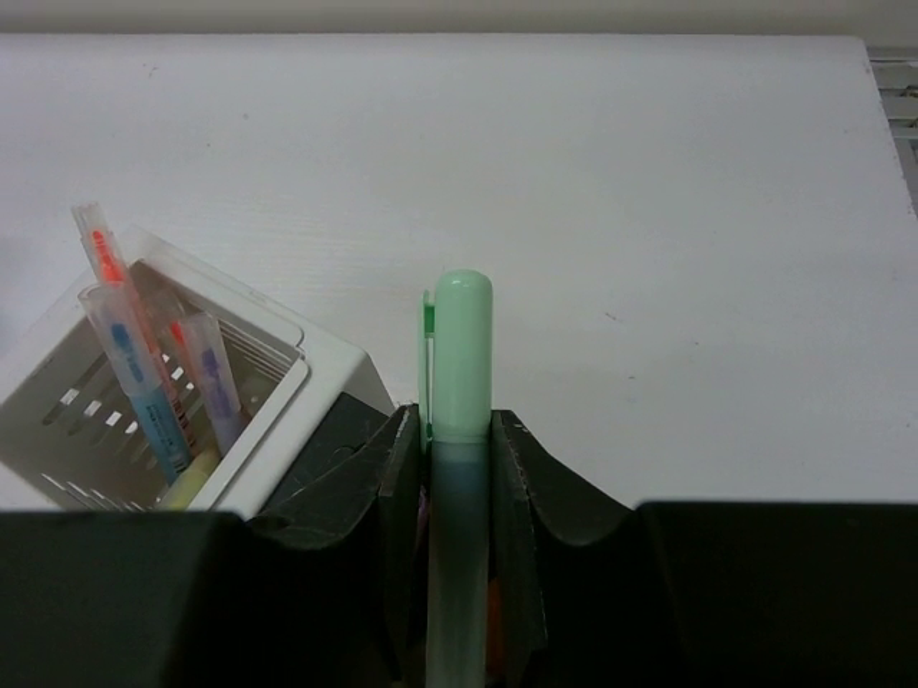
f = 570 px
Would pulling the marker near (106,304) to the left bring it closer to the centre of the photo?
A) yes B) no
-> B
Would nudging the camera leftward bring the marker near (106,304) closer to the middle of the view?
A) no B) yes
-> B
